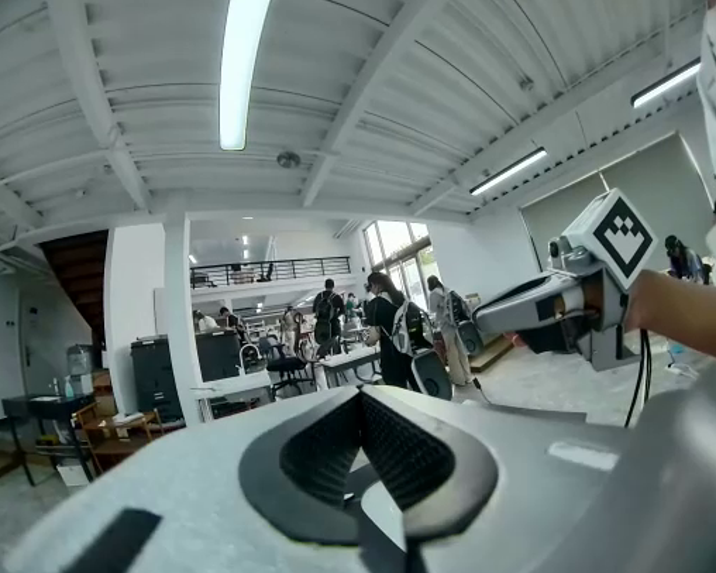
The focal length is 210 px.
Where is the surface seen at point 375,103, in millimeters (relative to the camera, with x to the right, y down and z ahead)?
(160, -1566, 1498)

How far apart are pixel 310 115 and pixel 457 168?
215.3 cm

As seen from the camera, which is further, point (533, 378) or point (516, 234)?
point (516, 234)

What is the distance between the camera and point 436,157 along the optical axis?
2.375 meters

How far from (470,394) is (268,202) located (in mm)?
3441

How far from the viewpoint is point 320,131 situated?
5.633 feet

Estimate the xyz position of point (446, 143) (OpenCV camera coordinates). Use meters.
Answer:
(1.036, -1.669, 2.126)

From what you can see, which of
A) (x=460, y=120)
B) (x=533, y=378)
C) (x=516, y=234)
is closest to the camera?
(x=460, y=120)

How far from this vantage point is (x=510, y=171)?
7.363 feet

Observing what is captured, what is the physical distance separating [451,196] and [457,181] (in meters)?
0.969

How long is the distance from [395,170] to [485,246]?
3061 millimetres

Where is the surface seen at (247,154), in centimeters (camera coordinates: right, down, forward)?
(-106.9, -128.7, 173.7)

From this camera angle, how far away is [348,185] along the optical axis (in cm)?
271.1

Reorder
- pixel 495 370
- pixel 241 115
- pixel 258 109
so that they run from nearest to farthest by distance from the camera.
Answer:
1. pixel 241 115
2. pixel 258 109
3. pixel 495 370

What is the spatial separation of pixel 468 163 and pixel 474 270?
2803mm

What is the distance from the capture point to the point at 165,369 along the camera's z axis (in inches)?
69.52

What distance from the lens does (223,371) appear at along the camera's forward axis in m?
2.152

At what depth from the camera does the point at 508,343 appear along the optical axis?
11.370ft

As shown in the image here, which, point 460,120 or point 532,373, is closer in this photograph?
point 460,120

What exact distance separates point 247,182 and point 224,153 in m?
0.529

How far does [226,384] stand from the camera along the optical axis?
1766 mm

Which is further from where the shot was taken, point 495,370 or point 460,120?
point 495,370

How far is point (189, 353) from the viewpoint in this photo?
169.1 cm
